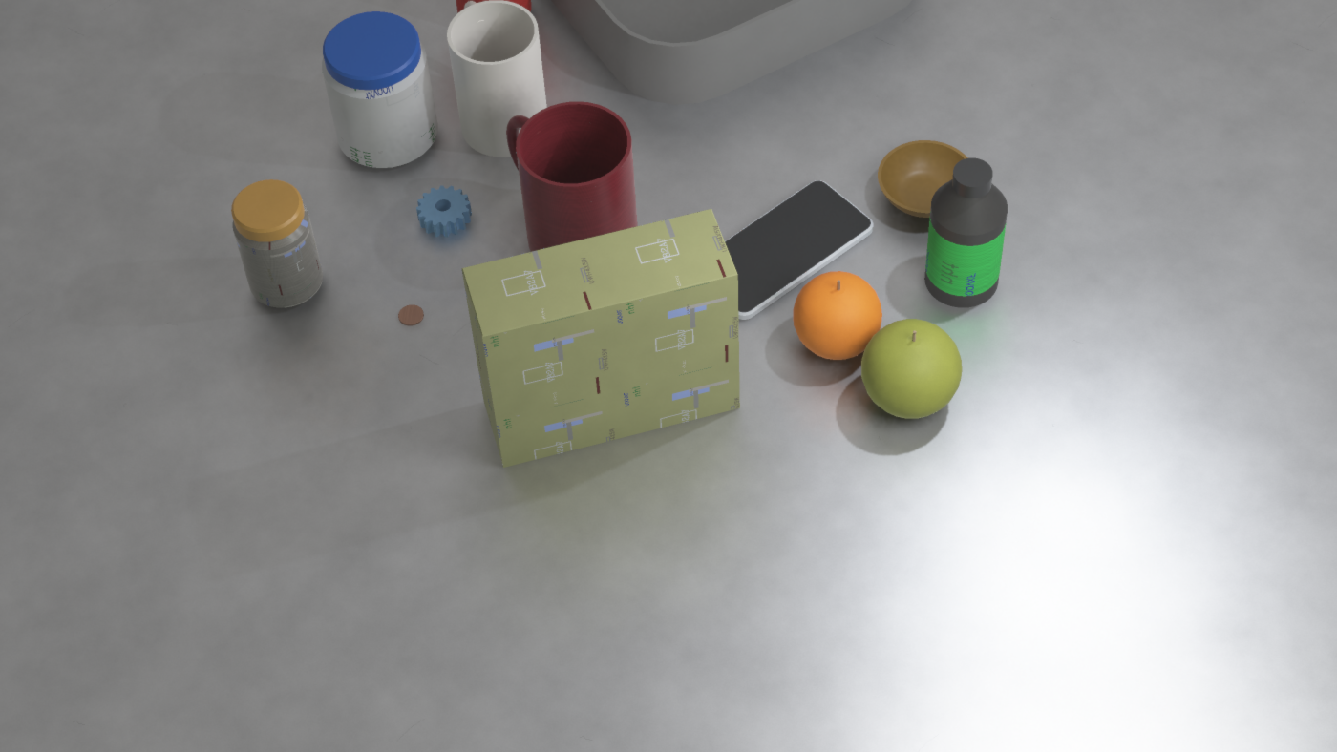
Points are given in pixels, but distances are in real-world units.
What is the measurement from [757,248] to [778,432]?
0.18m

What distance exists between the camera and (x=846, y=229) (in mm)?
1851

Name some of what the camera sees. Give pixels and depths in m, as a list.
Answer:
- coin (411, 315): 1.820 m
- phone (793, 243): 1.844 m

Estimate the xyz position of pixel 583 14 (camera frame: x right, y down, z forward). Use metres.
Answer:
(-0.074, -0.315, 1.978)

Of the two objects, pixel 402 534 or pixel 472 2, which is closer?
pixel 402 534

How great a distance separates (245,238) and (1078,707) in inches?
28.64

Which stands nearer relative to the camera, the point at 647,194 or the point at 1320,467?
the point at 1320,467

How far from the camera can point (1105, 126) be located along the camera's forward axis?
192.1 cm

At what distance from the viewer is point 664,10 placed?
2019 mm

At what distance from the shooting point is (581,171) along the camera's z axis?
6.127 ft

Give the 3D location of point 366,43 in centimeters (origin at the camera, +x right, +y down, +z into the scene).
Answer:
(-24.7, -27.2, 185.7)

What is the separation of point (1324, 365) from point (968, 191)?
314 mm

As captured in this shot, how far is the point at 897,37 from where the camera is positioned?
199.3cm

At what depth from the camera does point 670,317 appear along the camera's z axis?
164.3 cm

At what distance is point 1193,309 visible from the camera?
1799mm

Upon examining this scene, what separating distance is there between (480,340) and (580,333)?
71 millimetres

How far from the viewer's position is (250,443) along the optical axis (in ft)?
5.75
